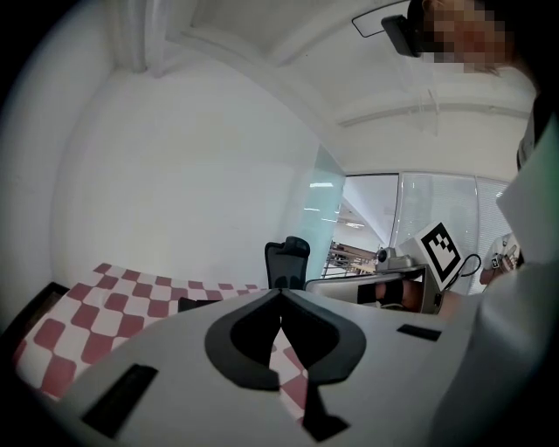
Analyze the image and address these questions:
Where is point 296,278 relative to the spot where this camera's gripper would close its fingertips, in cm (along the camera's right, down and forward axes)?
(14.3, 45.4, 104.9)

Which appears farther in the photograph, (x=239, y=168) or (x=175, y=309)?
(x=239, y=168)

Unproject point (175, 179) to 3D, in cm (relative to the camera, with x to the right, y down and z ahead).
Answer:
(-78.3, -33.7, 81.1)

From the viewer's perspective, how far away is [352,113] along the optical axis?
6.170ft

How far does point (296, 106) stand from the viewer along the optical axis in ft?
5.122

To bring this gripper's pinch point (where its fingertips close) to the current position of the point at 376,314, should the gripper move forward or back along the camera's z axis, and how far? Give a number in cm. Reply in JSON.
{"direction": "back", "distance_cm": 5.9}

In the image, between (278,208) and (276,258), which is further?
(278,208)

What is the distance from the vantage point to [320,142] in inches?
65.52

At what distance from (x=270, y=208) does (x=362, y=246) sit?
3.734m

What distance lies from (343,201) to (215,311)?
3150mm

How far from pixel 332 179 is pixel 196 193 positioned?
180.2 centimetres

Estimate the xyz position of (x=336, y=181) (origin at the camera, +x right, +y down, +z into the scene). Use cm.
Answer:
(90.5, -69.1, 196.1)

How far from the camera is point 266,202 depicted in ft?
4.376

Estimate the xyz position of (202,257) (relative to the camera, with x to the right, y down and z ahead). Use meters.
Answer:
(-0.665, 0.289, 1.011)

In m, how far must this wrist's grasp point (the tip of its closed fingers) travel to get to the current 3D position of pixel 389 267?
0.137

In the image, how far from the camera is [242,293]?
56.2 centimetres

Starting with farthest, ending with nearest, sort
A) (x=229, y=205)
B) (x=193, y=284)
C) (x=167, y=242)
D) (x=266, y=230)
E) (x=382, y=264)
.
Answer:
1. (x=266, y=230)
2. (x=229, y=205)
3. (x=167, y=242)
4. (x=193, y=284)
5. (x=382, y=264)

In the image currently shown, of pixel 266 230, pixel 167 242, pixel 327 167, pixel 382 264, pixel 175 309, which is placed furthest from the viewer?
pixel 327 167

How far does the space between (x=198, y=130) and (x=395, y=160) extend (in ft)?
8.251

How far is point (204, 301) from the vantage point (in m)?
0.294

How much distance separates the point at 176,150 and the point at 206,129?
301mm

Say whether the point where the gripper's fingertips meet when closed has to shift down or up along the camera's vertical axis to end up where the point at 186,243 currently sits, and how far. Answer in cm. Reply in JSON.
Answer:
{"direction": "down", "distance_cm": 9.9}

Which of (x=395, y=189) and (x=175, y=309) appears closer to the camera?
(x=175, y=309)

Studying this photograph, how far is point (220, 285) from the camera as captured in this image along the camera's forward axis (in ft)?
1.843

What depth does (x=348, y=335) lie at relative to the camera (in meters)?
0.042

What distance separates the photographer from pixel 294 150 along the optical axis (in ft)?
4.750

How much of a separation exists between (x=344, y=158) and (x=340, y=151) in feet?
0.699
